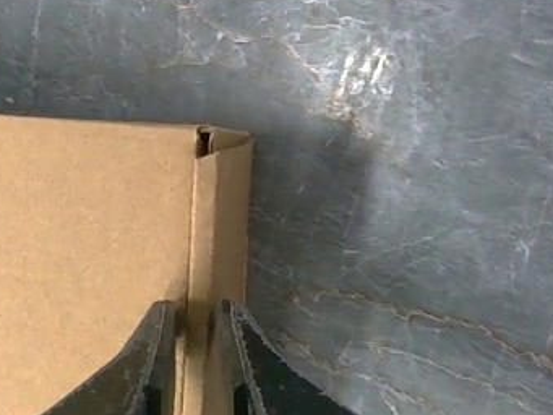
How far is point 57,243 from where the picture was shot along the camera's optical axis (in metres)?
0.149

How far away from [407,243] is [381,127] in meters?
0.031

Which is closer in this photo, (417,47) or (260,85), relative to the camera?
(417,47)

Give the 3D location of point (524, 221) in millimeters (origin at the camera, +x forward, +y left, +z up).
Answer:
(156, -58, -3)

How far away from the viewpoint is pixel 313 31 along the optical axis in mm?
173

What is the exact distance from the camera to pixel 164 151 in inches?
5.58

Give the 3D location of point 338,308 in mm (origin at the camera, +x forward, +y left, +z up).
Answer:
(181, -17, -29)

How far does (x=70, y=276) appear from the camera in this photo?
0.490ft

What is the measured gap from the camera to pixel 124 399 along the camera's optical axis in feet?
0.282

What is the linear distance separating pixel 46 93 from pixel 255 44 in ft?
0.283

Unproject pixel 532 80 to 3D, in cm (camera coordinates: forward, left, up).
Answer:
(15.2, -5.8, 2.9)

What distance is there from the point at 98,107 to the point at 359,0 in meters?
0.094

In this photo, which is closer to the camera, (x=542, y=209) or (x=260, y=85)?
(x=542, y=209)

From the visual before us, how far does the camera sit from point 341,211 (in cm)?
17.7

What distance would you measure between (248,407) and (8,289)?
3.61 inches

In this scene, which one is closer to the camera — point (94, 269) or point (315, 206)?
point (94, 269)

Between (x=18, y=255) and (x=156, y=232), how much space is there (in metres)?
0.037

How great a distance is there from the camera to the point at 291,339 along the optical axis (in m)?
0.189

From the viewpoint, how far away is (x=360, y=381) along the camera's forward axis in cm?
18.0

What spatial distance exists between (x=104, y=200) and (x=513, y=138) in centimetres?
9.7

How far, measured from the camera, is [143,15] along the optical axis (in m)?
0.198
